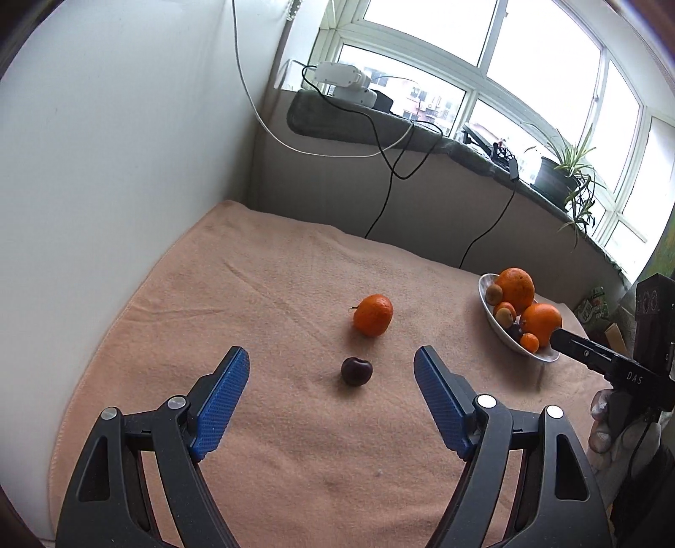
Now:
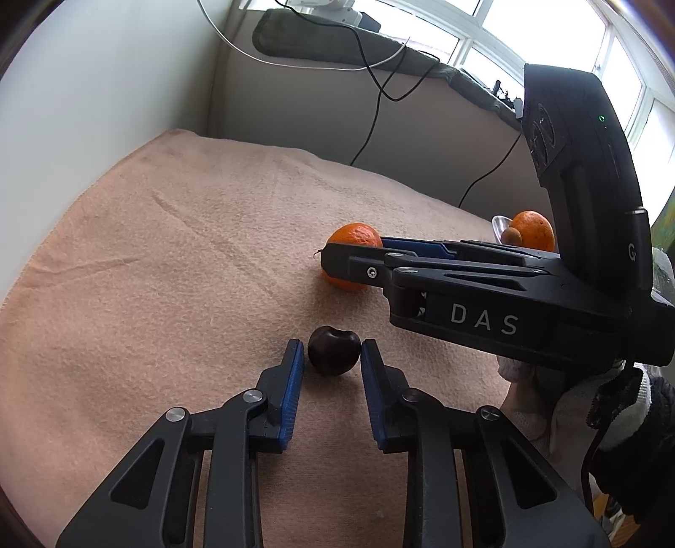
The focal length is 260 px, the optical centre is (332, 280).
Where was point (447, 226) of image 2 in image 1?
[442, 287]
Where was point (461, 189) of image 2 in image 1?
[462, 249]
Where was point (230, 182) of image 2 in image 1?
[280, 256]
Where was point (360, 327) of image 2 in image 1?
[372, 359]
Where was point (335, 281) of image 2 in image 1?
[361, 331]
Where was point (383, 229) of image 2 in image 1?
[390, 293]
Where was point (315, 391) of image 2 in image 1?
[344, 395]
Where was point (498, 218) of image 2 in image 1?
[485, 276]
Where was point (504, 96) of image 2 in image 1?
[503, 155]
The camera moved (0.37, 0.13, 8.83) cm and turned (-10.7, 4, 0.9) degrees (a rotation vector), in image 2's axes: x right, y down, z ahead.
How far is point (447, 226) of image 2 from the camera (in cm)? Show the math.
In image 1: (442, 287)
Lens distortion: too large to triangulate
Depth ≈ 26.7 cm
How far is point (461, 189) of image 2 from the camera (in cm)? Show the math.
In image 1: (462, 249)
Lens distortion: too large to triangulate
Depth ≈ 44.5 cm
